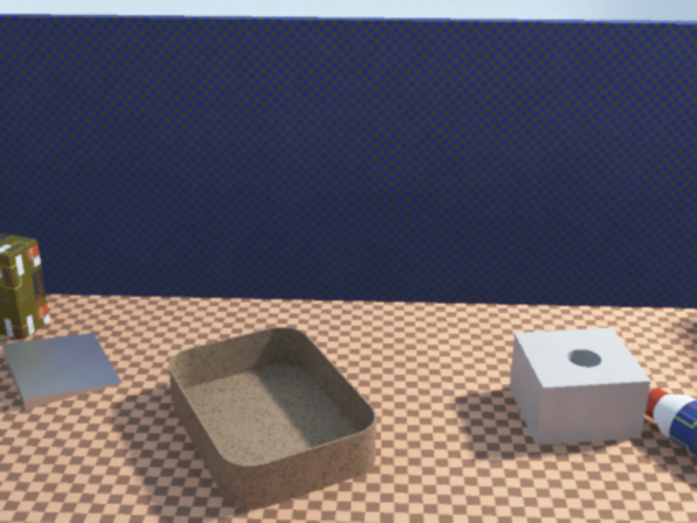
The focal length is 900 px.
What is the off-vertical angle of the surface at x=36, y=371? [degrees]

82

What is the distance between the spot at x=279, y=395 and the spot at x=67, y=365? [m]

0.23

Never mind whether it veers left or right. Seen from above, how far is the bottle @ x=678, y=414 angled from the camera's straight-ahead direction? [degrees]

33

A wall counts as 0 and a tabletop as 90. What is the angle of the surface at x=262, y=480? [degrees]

0

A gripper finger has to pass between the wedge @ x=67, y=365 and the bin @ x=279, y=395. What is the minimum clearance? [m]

0.06

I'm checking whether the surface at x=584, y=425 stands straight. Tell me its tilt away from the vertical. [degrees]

0

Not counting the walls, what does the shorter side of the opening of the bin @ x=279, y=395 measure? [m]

0.14

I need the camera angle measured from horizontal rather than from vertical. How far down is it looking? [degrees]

27

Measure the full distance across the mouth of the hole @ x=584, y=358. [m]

0.03

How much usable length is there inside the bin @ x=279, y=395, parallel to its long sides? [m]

0.20

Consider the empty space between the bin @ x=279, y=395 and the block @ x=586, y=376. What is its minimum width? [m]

0.15

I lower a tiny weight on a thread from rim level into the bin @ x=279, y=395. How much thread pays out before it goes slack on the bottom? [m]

0.05

